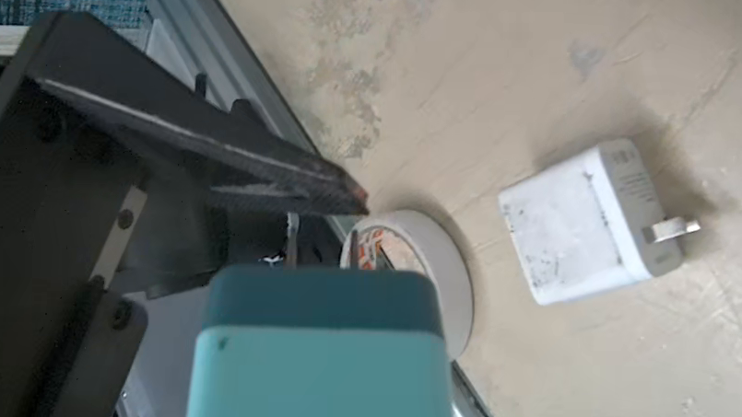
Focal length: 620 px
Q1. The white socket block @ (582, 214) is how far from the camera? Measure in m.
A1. roughly 0.261 m

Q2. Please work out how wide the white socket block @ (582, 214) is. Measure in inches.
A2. roughly 2.4 in

